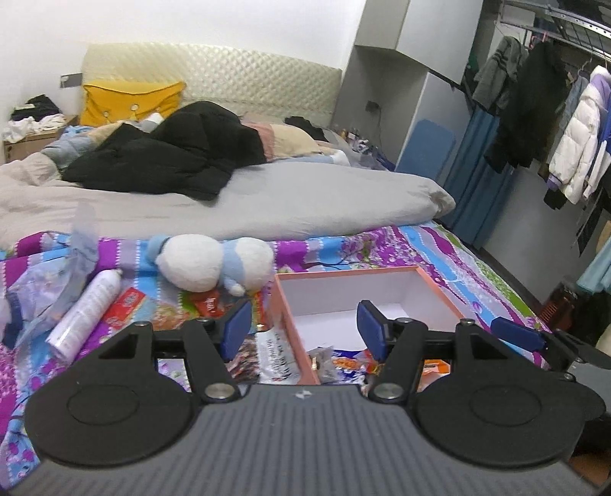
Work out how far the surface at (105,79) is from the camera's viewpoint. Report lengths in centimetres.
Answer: Around 123.5 centimetres.
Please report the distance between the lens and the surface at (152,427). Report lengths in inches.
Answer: That's 1.7 inches.
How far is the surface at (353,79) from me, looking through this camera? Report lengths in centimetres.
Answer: I'd estimate 197.4 centimetres.
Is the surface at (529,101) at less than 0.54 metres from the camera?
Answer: no
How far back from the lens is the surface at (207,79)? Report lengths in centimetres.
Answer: Somewhere near 155.7 centimetres.
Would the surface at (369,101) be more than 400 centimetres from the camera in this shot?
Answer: no
